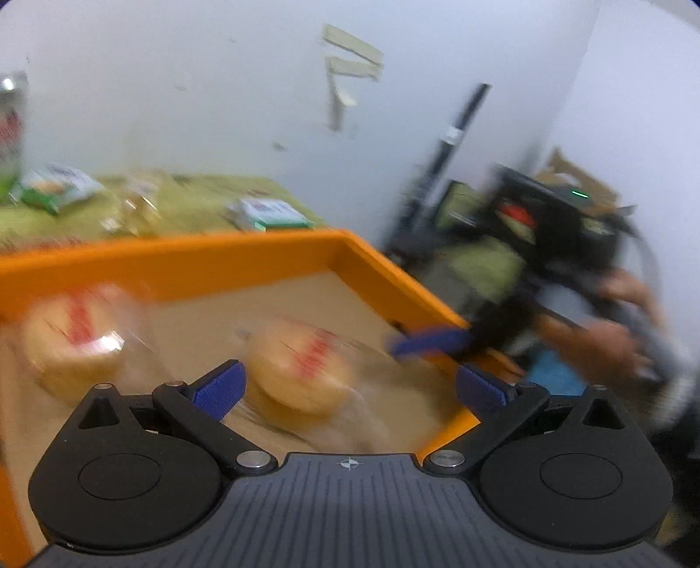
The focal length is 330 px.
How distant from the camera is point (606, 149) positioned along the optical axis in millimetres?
1249

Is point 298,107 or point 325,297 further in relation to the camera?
point 298,107

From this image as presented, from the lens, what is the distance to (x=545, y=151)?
147.3 cm

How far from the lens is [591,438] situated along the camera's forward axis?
56mm

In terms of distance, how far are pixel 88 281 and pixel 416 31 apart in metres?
0.757

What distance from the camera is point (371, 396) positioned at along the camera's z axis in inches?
9.78

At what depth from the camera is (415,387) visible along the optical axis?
0.906 feet

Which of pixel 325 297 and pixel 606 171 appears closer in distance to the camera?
pixel 325 297

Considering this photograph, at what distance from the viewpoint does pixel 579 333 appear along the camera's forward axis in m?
0.167

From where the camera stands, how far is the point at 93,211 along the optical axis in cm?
29.4

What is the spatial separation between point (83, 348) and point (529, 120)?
163.9 centimetres

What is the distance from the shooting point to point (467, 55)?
708 millimetres

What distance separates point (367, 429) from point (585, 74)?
6.874 feet

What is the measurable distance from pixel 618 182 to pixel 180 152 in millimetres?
1907

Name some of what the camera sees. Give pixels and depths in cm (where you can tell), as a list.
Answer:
- clear wrapper (131,209)
- can (11,131)
- orange tray (210,262): 25.2 cm
- green-white packet (271,214): 38.2 cm
- snack packet (57,188)

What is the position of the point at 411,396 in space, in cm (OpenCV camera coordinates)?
(5.2, 9.3, 26.5)

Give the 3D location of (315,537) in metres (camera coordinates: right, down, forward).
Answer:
(-0.005, 0.039, 0.041)

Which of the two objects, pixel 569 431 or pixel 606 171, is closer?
pixel 569 431
